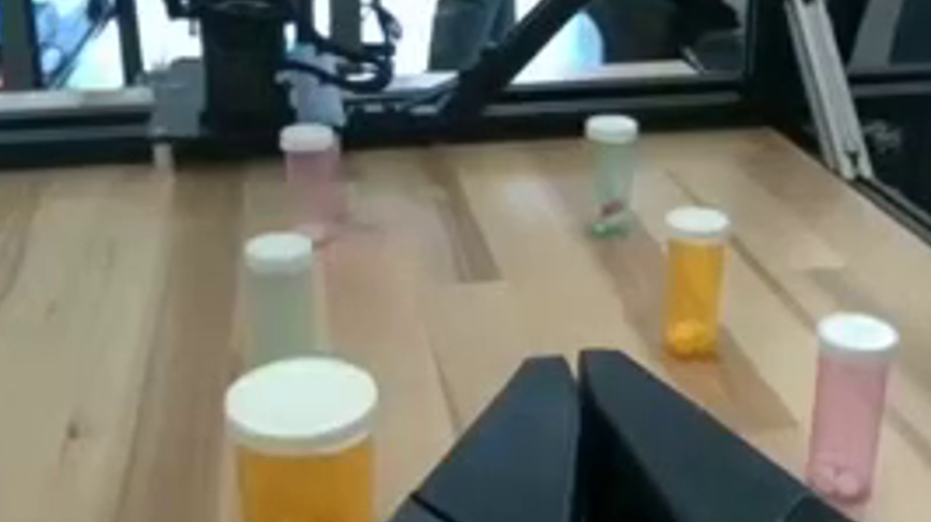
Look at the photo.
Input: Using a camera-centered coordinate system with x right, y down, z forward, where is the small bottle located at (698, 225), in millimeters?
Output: (100, 8, 483)
